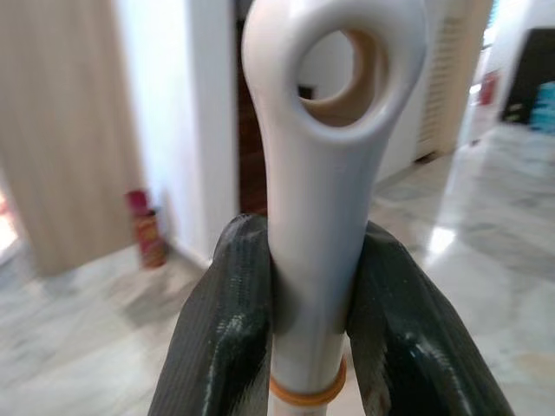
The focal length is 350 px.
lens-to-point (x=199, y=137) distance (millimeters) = 1002
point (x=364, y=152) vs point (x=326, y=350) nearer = point (x=364, y=152)
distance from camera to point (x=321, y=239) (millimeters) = 67
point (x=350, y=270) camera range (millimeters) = 73
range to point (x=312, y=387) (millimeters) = 95
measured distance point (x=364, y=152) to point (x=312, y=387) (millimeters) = 68
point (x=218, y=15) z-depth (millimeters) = 934
